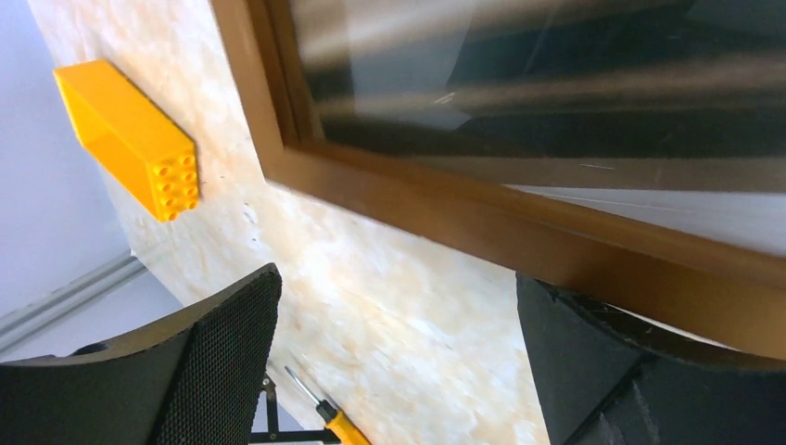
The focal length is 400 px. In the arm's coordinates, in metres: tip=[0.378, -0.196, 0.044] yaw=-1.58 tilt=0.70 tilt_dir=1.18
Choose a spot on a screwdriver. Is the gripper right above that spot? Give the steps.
Screwdriver: at (339, 425)
Where the gripper would land: (437, 240)
Error right in the picture ~ -0.087 m
Error up in the picture ~ -0.255 m
Picture right, in the arm's axes = (cos(yaw), sin(yaw)) = (cos(-1.58), sin(-1.58)) = (-0.009, -1.000)
Picture up, in the arm's axes = (-sin(yaw), cos(yaw)) = (1.000, -0.009)
Move = error right * picture right + error up * picture up = -0.087 * (-0.009, -1.000) + (-0.255) * (1.000, -0.009) = (-0.254, 0.089) m
New position = tip + move = (0.378, -0.196) + (-0.254, 0.089) = (0.124, -0.107) m
Length of the move = sqrt((-0.254)**2 + 0.089**2) = 0.269 m
Lined up (within 0.02 m)? 0.269 >= 0.02, so no
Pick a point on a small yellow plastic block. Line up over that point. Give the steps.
Small yellow plastic block: at (129, 136)
Where the gripper would land: (437, 240)
Error right in the picture ~ -0.209 m
Error up in the picture ~ 0.001 m
Picture right, in the arm's axes = (cos(yaw), sin(yaw)) = (cos(-1.58), sin(-1.58)) = (-0.009, -1.000)
Picture up, in the arm's axes = (-sin(yaw), cos(yaw)) = (1.000, -0.009)
Move = error right * picture right + error up * picture up = -0.209 * (-0.009, -1.000) + 0.001 * (1.000, -0.009) = (0.003, 0.209) m
New position = tip + move = (0.378, -0.196) + (0.003, 0.209) = (0.381, 0.013) m
Length of the move = sqrt(0.003**2 + 0.209**2) = 0.209 m
Already lined up (within 0.02 m)? 0.209 >= 0.02, so no
